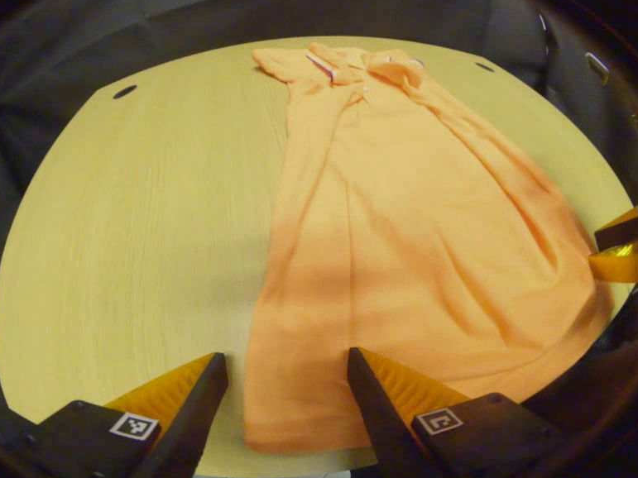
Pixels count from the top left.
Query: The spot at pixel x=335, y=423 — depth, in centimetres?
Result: Looks like 12.5 cm.
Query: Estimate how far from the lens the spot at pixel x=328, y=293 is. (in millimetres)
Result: I'd estimate 169 mm.
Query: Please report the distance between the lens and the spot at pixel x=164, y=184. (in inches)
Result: Looks like 8.6 in.
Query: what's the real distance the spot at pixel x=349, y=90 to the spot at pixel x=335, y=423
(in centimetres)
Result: That's roughly 37.2 cm.
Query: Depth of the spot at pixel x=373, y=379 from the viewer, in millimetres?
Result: Its depth is about 107 mm.
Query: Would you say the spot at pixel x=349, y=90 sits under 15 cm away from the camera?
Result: no
